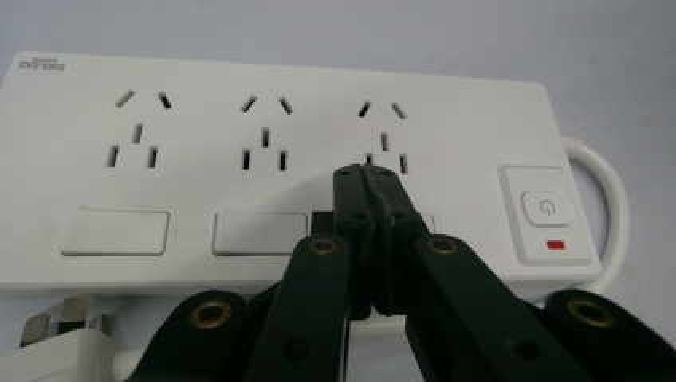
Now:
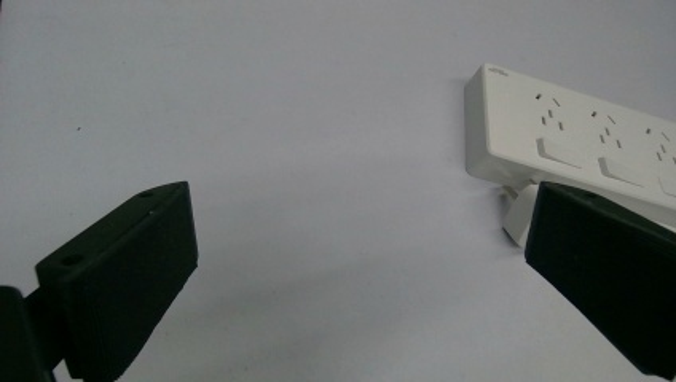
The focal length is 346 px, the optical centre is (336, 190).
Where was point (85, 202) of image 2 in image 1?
out of view
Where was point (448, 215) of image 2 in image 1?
out of view
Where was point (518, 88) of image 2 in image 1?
[81, 92]
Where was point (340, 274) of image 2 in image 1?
out of view
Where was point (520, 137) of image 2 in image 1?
[25, 221]
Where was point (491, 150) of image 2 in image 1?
out of view
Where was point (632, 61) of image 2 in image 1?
out of view
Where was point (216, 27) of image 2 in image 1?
out of view
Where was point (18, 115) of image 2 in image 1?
out of view
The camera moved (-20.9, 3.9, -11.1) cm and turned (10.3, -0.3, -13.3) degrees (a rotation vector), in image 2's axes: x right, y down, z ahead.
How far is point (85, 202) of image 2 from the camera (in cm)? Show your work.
Match in image 1: out of view, so can't triangulate
Depth by eye ≈ 15.9 cm
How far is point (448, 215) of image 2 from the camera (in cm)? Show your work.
Match in image 1: out of view, so can't triangulate
Depth by eye ≈ 20.0 cm
